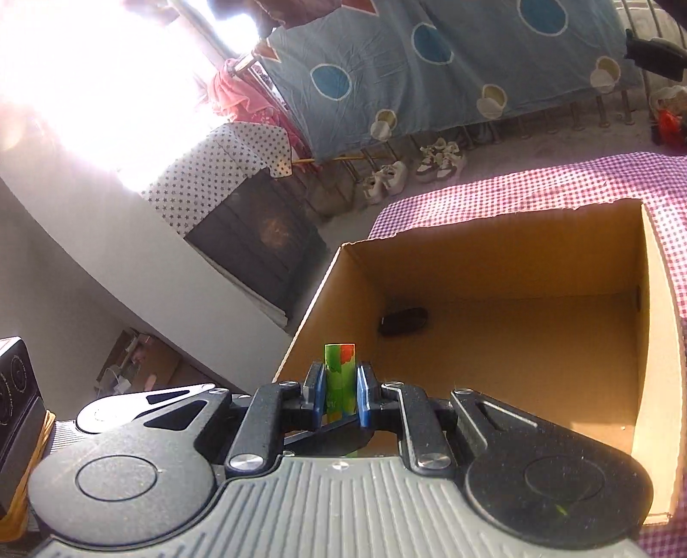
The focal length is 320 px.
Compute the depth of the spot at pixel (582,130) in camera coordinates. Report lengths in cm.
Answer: approximately 99.3 cm
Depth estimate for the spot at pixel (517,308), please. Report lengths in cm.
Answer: approximately 29.0 cm
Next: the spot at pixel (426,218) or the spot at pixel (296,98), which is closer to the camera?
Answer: the spot at pixel (426,218)
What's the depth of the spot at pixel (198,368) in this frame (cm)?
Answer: approximately 100.7 cm
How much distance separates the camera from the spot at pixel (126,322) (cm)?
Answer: approximately 102.0 cm
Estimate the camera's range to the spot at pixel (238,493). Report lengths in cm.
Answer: approximately 4.7 cm
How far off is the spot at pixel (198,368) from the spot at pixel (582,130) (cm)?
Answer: approximately 185.1 cm
